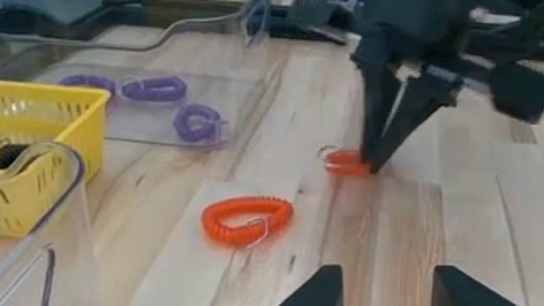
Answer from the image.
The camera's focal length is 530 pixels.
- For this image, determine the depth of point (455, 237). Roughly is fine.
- Relative to the camera, point (455, 237) sits at a depth of 330 millimetres.
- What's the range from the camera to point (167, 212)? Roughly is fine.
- Looking through the camera, point (167, 212) is about 363 millimetres away.
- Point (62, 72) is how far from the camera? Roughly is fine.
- The distance between the camera and point (62, 72) comes out to 472 millimetres.
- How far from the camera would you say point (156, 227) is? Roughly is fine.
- Seen from the camera, point (156, 227) lies at a depth of 349 millimetres.
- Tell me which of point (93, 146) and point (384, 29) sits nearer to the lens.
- Depth-wise, of point (93, 146) and point (384, 29), the nearer is point (384, 29).
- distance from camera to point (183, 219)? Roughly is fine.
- By my estimate, point (183, 219) is 357 millimetres from the camera.
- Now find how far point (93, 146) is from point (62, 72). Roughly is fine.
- The vector from point (62, 72) to point (93, 146) has a length of 116 millimetres.
